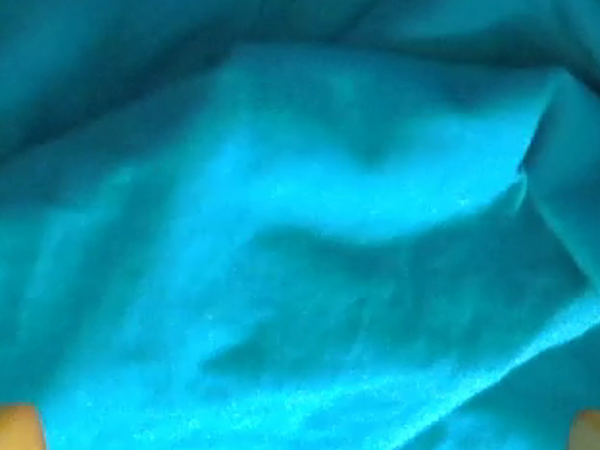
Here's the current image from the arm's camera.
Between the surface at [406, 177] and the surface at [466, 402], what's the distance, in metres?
distance from the surface at [406, 177] to the surface at [466, 402] is roughly 0.077 metres

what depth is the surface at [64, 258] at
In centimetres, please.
Looking through the camera, the surface at [64, 258] is about 16.4 centimetres away.

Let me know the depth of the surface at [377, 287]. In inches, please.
The surface at [377, 287] sits 7.6 inches from the camera.

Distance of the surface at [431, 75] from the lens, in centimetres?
The z-distance from the camera to the surface at [431, 75] is 17.6 centimetres.

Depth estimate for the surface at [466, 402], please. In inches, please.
The surface at [466, 402] has a depth from the camera of 8.6 inches.

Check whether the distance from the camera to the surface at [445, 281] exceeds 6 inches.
Yes

